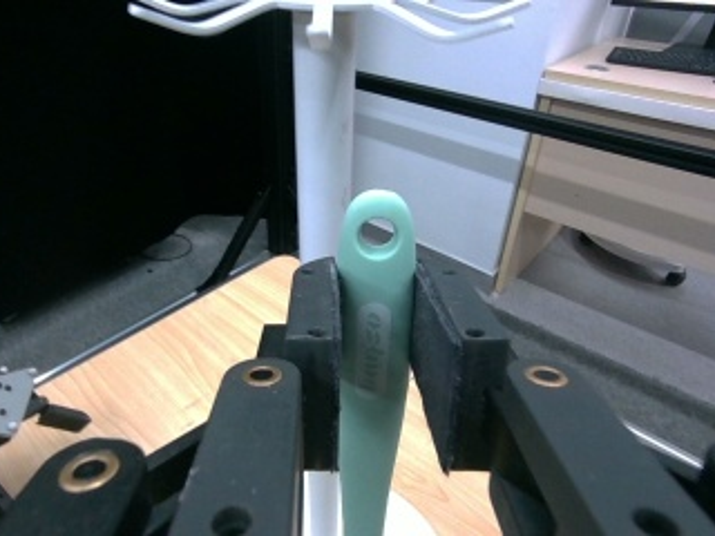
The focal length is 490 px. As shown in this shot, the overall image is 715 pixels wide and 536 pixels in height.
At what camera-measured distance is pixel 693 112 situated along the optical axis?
1126 millimetres

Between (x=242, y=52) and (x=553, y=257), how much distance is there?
1398 millimetres

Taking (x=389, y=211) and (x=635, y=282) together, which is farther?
(x=635, y=282)

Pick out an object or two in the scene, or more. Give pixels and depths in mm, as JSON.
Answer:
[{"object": "teal handle", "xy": [376, 336], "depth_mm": 110}, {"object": "keyboard", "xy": [709, 61], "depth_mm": 1342}, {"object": "pole", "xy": [322, 135], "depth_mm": 150}]

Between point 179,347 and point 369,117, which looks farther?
point 369,117

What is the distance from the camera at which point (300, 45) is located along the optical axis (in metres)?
0.139

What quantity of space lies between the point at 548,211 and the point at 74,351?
1.504 metres

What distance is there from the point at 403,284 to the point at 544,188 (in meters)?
1.494

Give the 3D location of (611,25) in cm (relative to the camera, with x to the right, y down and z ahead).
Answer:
(81.5, -78.2, 160.0)

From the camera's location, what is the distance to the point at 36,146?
50.21 inches

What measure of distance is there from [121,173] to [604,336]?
162.9 centimetres

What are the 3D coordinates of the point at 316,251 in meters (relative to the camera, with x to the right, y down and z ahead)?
(-0.015, -0.006, 0.175)

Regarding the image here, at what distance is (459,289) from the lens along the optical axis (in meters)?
0.093

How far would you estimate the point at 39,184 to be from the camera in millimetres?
1320

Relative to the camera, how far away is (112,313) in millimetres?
1585

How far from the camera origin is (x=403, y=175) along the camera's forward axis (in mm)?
1721

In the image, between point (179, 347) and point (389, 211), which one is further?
point (179, 347)

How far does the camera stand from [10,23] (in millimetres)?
1112
